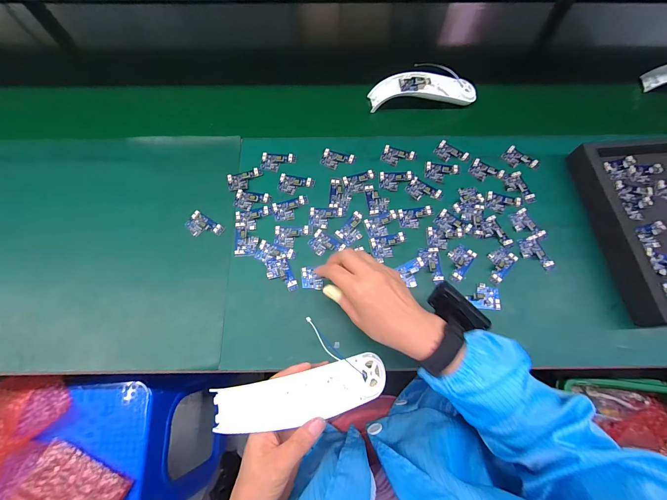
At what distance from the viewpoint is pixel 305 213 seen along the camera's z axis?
0.467m

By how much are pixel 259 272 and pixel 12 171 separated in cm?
47.7

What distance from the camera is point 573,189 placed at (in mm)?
482

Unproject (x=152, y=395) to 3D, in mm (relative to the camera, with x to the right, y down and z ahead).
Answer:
(-407, 327, 646)

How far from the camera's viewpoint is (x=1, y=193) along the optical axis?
47.8cm

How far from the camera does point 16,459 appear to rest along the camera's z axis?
0.582 m

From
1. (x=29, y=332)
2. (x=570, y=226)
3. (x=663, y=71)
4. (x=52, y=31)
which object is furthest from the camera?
(x=52, y=31)

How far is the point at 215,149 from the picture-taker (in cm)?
51.1

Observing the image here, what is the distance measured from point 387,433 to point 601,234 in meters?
0.441

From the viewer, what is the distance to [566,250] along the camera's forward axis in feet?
1.531

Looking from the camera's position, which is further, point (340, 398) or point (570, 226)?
point (570, 226)

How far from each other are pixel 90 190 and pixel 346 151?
0.436 metres

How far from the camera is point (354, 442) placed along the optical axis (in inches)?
12.69

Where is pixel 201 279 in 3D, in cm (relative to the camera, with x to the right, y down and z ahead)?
(-19.7, 4.4, 42.8)

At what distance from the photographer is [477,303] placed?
42.0 cm

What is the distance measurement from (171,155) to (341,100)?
0.348m

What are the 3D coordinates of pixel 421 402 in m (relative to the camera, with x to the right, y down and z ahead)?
(0.138, 0.241, 0.451)

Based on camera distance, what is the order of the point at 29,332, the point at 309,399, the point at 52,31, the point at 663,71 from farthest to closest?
the point at 52,31, the point at 663,71, the point at 29,332, the point at 309,399

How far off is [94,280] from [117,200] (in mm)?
134

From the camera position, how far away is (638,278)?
1.320 ft

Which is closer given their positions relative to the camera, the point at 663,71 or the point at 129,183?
the point at 129,183

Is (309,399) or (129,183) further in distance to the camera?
(129,183)

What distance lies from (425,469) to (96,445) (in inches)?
27.53
